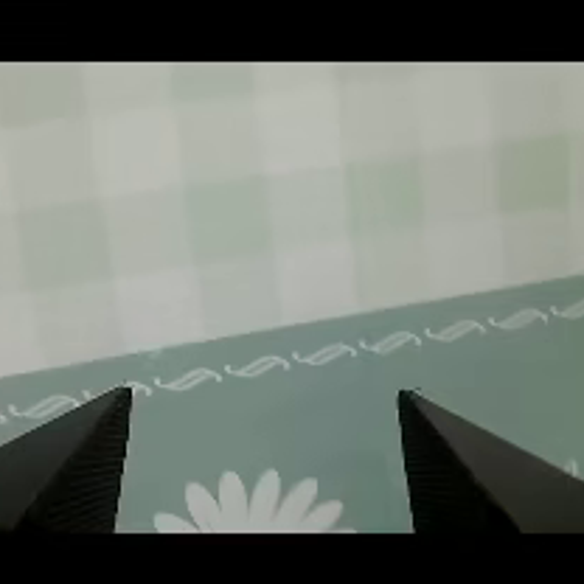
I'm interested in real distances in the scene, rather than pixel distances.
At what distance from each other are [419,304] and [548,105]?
0.120m

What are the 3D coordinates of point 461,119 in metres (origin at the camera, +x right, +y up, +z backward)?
(0.085, 0.086, -0.342)

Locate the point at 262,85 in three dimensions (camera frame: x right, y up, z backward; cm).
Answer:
(-1.4, 9.8, -32.2)

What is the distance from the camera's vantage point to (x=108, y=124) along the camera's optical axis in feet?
1.027

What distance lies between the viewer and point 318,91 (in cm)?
32.7

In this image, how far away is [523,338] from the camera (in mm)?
362

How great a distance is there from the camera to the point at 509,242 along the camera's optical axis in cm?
35.4

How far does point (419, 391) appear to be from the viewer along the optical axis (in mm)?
354

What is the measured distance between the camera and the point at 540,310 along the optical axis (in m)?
0.362

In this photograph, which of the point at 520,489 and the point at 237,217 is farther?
the point at 237,217

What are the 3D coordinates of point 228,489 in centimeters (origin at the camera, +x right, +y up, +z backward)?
(-3.2, -10.1, -34.1)

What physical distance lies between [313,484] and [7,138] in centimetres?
22.5

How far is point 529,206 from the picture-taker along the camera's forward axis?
1.161ft

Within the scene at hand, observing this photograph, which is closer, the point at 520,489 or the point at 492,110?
the point at 520,489

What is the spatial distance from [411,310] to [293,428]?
0.281 ft

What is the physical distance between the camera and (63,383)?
32.1 cm

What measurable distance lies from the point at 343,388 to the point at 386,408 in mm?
25

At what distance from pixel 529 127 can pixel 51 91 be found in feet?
0.768

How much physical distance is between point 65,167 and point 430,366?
0.207 metres

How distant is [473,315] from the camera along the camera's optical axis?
355 mm
